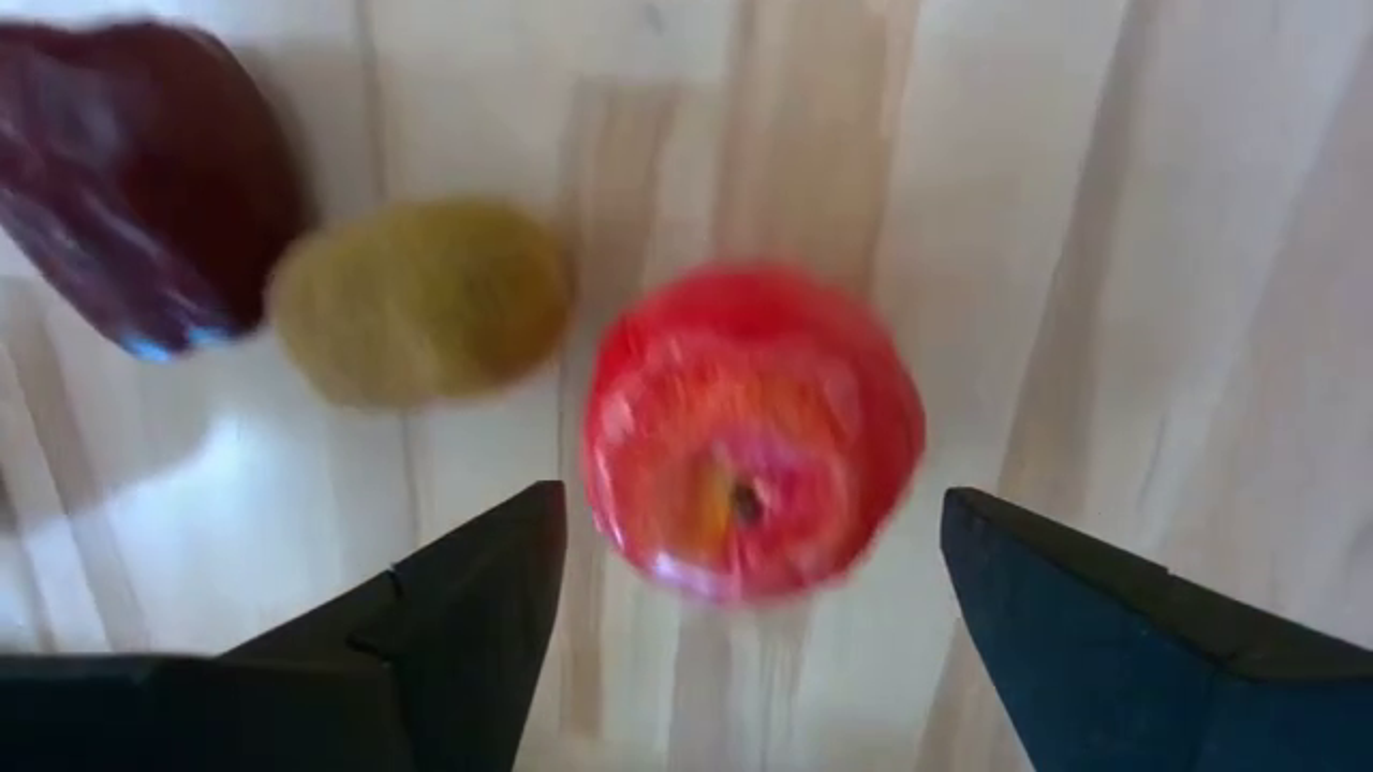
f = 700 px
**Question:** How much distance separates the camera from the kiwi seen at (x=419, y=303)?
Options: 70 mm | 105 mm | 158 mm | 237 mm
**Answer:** 158 mm

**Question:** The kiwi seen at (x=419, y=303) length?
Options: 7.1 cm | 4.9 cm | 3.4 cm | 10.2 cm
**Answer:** 7.1 cm

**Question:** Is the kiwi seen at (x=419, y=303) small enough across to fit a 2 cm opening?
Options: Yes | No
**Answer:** No

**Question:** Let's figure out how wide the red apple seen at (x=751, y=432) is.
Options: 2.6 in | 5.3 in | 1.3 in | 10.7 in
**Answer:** 2.6 in

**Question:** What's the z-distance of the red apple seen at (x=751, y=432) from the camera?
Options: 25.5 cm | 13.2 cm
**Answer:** 13.2 cm

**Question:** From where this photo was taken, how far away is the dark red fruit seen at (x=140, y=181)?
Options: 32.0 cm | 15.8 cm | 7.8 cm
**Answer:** 15.8 cm

